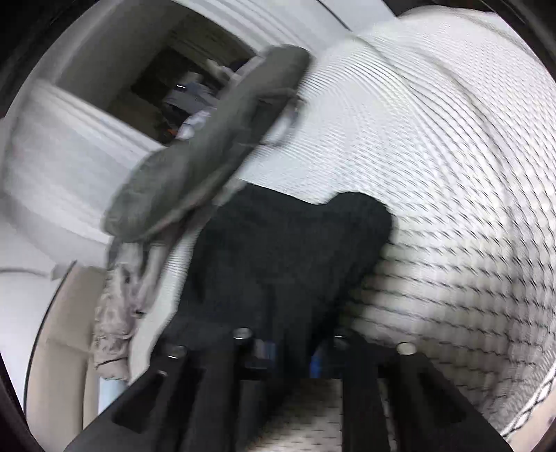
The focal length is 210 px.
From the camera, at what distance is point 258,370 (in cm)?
6.6

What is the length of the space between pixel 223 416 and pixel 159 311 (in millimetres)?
528

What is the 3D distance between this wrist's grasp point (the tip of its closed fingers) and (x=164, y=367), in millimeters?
86

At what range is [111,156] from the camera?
4.450ft

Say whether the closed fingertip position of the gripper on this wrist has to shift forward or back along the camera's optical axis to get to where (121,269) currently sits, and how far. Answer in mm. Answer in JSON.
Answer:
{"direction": "forward", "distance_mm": 477}

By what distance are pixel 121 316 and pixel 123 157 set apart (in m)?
1.625

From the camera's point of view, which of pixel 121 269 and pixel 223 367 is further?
pixel 121 269

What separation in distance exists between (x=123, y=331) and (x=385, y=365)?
0.822 m

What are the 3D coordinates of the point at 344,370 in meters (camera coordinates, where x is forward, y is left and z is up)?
(0.060, -0.020, -0.044)

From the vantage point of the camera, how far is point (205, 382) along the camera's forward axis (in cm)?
5.2

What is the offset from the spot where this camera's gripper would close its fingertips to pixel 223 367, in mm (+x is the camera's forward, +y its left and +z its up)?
(-69, 22, -7)

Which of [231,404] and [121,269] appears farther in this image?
[121,269]

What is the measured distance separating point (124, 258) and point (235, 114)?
65.6cm

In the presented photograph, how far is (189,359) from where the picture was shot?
65 mm

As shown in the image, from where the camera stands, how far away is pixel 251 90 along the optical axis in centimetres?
29.3

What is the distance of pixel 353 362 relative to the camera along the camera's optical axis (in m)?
0.062

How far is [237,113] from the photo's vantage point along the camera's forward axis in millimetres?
289

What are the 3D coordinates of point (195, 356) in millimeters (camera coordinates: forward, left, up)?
(67, 34, -45)

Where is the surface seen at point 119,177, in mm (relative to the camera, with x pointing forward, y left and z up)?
(1489, 1557, 566)

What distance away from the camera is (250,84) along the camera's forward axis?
0.300 meters

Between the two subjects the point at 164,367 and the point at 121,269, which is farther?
the point at 121,269

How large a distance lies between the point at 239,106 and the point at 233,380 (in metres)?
0.350

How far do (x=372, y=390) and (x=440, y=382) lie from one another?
0.024 meters

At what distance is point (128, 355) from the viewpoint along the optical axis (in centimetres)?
59.7
